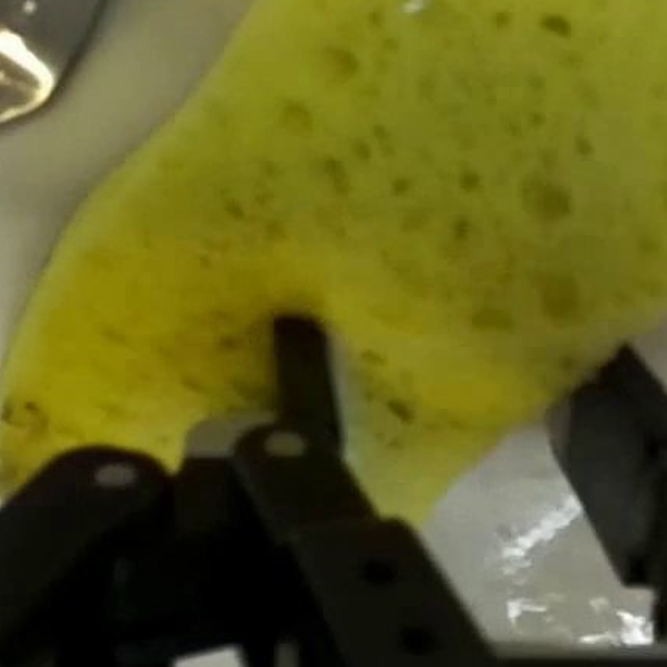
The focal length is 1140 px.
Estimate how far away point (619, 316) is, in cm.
15.4
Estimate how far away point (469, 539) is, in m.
0.184
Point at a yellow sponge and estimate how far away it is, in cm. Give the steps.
Pixel: (454, 166)
Opposite edges: (176, 115), (603, 358)
Size in the image = sqrt((603 - 176)^2 + (358 - 115)^2) = 491 px
Physical size: about 6.9 cm
Distance from the camera = focal length * physical size / size in the image = 1140 * 6.9 / 491 = 16.0 cm
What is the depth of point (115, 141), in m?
0.171
